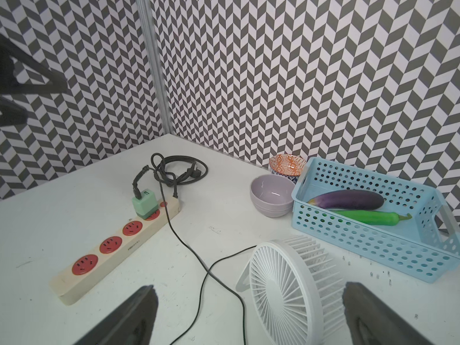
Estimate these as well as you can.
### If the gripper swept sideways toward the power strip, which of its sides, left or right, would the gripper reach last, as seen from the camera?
left

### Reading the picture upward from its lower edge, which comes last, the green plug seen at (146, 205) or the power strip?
the green plug

